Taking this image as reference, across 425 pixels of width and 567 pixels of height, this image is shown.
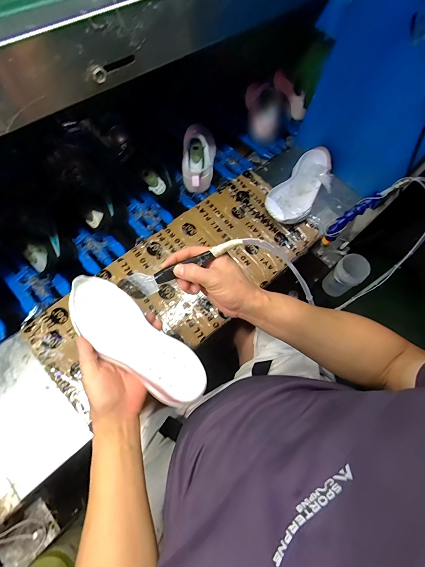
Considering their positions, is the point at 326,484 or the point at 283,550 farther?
the point at 326,484

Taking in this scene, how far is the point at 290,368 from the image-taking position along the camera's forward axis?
577mm

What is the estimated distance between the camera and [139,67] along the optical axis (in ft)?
1.247

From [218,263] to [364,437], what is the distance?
25.0 centimetres

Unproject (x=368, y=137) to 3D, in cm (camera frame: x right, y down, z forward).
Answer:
(46.7, -43.6, 86.9)

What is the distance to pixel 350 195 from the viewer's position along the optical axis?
73.5 centimetres

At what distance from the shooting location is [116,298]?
0.440 m

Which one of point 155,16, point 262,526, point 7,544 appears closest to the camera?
point 262,526

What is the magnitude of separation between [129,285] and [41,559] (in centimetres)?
45.3

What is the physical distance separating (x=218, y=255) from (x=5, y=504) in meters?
0.484

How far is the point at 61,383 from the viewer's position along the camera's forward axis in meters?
0.495

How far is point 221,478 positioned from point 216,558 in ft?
0.246

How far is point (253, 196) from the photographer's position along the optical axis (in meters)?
0.694

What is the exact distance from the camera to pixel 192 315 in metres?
0.570

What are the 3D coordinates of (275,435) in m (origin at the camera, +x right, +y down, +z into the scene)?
(0.065, 0.157, 0.300)

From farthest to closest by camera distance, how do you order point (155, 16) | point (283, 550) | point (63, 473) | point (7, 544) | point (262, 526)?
point (63, 473) → point (7, 544) → point (155, 16) → point (262, 526) → point (283, 550)

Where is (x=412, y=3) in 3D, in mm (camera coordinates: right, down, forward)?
(339, -474, 492)

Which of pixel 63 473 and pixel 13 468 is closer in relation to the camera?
pixel 13 468

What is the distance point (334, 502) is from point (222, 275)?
9.97 inches

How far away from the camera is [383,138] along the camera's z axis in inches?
31.76

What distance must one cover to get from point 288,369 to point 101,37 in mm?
581

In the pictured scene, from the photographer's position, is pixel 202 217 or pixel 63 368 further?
pixel 202 217

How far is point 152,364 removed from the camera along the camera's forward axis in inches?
16.81
